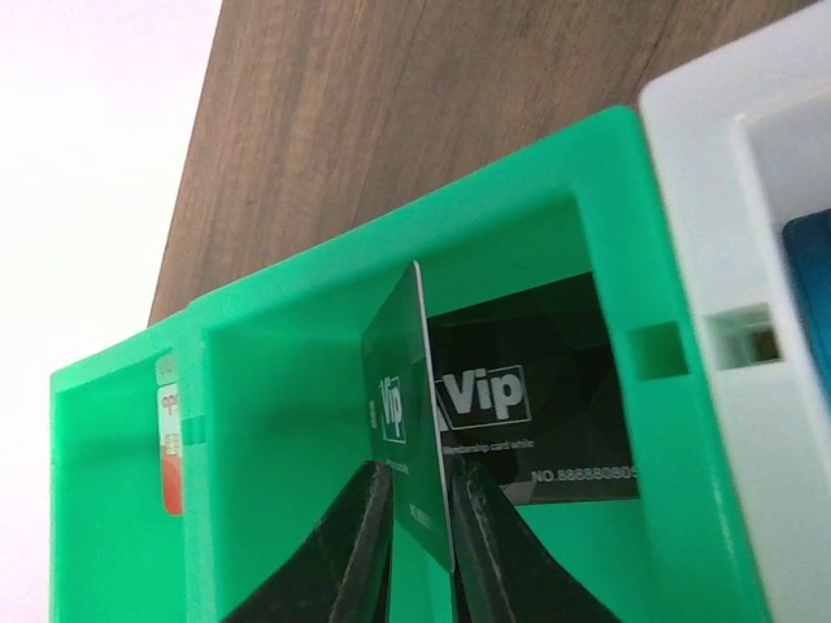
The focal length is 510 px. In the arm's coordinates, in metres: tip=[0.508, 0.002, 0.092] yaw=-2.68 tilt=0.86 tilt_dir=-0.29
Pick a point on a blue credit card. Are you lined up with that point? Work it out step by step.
Blue credit card: pixel (806, 234)
Spot straight below the gripper: (427, 492)
Offset right in the image ≈ 0.058 m
Offset up in the image ≈ 0.049 m
Image right, in the arm's axes = (cos(yaw), sin(yaw)) = (cos(-2.68), sin(-2.68)) = (-0.895, -0.445)
Image up, in the arm's axes = (-sin(yaw), cos(yaw)) = (0.445, -0.895)
Move = offset right · image right + offset up · image up = 0.058 · (-0.895, -0.445) + 0.049 · (0.445, -0.895) = (-0.030, -0.070) m
Goal = tip + move = (0.508, 0.002) + (-0.030, -0.070) = (0.478, -0.068) m
Distance to move = √((-0.030)² + (-0.070)²) = 0.076 m
Lined up (within 0.02 m)? 0.076 ≥ 0.02, so no
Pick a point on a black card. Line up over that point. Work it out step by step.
Black card: pixel (523, 362)
Spot straight below the gripper: (427, 492)
Offset right in the image ≈ -0.003 m
Offset up in the image ≈ 0.025 m
Image right, in the arm's axes = (cos(yaw), sin(yaw)) = (cos(-2.68), sin(-2.68)) = (-0.895, -0.445)
Image up, in the arm's axes = (-sin(yaw), cos(yaw)) = (0.445, -0.895)
Move = offset right · image right + offset up · image up = -0.003 · (-0.895, -0.445) + 0.025 · (0.445, -0.895) = (0.014, -0.021) m
Goal = tip + move = (0.508, 0.002) + (0.014, -0.021) = (0.522, -0.019) m
Distance to move = √(0.014² + (-0.021)²) = 0.025 m
Lined up before the move (within 0.02 m)? 0.025 ≥ 0.02, so no
